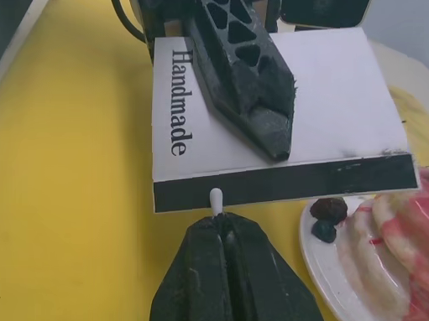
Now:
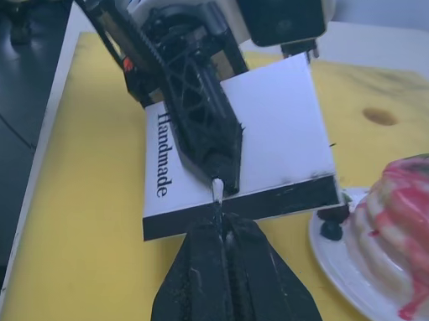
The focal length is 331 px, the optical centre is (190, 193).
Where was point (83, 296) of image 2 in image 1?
[21, 252]
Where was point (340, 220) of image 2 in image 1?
[336, 221]
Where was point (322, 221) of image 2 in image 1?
[315, 219]
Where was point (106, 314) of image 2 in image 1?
[47, 280]
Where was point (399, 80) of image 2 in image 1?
[396, 98]
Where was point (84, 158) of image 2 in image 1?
[55, 90]
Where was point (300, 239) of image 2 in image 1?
[288, 234]
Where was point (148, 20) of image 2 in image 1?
out of view
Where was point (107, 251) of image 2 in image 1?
[62, 203]
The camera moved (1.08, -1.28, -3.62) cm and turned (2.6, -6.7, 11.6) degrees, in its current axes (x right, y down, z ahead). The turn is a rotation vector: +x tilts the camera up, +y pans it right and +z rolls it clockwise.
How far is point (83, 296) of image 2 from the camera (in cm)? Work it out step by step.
In image 1: (21, 252)
Lens distortion: small
Without the rotation = (21, 252) rotated by (-2.6, 6.7, -11.6) degrees = (81, 292)
Parallax in y = 292 - 296 = -4 px, too small to triangulate
Depth: about 17.7 cm
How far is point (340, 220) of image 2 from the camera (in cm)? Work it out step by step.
In image 1: (336, 221)
Lens distortion: small
Without the rotation = (336, 221) rotated by (-2.6, 6.7, -11.6) degrees = (390, 202)
Parallax in x = 390 - 340 = 50 px
Pixels from centre = 390 - 190 = 200 px
Depth = (focal length * move right - pixels from centre * move ahead) / parallax = (331 * 1.08 - 200 * (-3.62)) / 50 = (357.48 - (-724)) / 50 = 1081.48 / 50 = 21.6 cm
